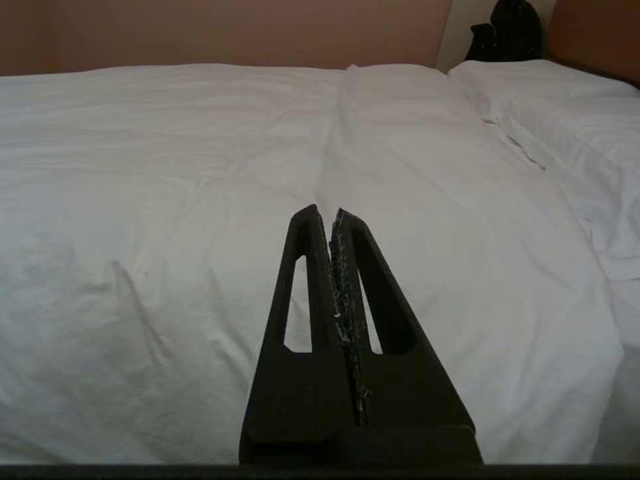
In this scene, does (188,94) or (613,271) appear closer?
(613,271)

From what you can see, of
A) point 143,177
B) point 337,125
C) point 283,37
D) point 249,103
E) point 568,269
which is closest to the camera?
point 568,269

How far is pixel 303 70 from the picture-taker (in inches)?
76.15

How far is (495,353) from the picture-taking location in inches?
17.83

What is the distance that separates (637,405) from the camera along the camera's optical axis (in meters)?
0.539

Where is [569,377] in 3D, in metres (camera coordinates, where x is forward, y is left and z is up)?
(0.432, -0.245, -0.135)

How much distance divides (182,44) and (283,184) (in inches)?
90.01

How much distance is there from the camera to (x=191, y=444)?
587mm

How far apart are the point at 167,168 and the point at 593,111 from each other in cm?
92.8

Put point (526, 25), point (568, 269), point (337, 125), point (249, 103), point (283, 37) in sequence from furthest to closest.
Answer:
point (283, 37), point (526, 25), point (249, 103), point (337, 125), point (568, 269)

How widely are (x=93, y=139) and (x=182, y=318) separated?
1.911 feet

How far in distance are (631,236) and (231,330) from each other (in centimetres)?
55.8

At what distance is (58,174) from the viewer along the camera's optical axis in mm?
722

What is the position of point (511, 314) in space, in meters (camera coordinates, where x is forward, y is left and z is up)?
(0.471, -0.206, -0.080)

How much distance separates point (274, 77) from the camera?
1734 mm

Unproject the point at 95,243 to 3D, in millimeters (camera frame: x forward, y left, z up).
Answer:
(595, 319, -5)

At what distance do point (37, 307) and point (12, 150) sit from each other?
1.442 ft

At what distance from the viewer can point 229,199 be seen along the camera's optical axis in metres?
0.675

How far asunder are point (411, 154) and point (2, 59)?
259.1 cm

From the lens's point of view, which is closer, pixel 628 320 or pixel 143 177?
pixel 628 320

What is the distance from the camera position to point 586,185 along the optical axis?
0.742 metres

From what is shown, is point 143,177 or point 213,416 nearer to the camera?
point 213,416

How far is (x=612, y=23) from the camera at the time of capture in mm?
1459
